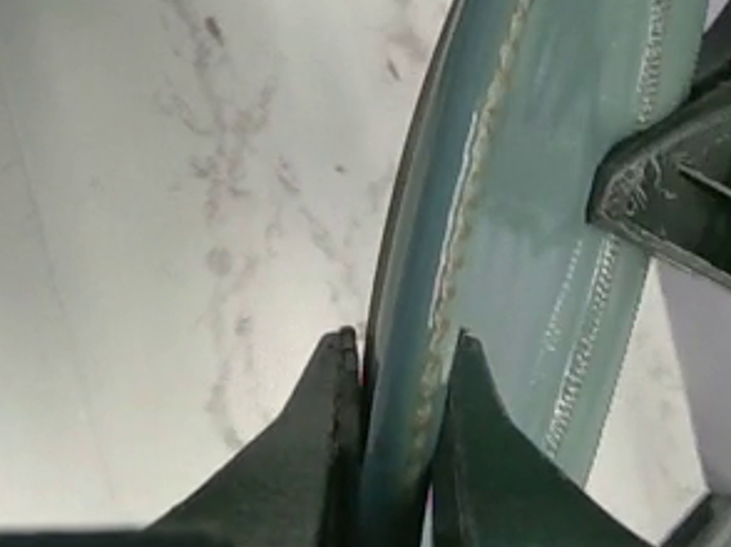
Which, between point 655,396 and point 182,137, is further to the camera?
point 655,396

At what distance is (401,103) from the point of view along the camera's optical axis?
1.780 feet

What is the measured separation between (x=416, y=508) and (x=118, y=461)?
0.29 meters

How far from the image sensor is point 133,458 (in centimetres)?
38.1

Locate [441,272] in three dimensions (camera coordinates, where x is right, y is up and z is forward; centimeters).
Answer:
(0.8, 0.0, 10.2)

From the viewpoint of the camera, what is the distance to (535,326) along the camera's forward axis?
0.748 feet

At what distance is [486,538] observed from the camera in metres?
0.07

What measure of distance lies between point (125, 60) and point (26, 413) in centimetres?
14.9

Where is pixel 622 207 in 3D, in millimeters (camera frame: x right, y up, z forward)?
(67, 17, 251)

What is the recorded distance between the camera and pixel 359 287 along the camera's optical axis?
1.615 feet

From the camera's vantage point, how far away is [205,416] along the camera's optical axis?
0.41 metres

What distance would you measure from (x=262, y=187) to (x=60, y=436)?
149 millimetres

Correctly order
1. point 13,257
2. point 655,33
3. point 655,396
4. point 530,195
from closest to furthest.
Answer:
point 530,195
point 655,33
point 13,257
point 655,396

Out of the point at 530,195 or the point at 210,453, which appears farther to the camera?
the point at 210,453

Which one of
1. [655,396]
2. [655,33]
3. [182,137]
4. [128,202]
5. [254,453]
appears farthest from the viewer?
[655,396]

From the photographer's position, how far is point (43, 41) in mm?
375

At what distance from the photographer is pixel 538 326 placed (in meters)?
0.23

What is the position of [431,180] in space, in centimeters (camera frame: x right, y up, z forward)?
(0.7, 1.0, 10.1)

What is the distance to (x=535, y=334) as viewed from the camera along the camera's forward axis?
22.9 cm

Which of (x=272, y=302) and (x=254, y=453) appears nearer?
(x=254, y=453)

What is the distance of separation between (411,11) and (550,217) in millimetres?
366

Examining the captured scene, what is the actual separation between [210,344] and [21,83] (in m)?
0.13

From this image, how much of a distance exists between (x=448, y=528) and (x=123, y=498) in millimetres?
319
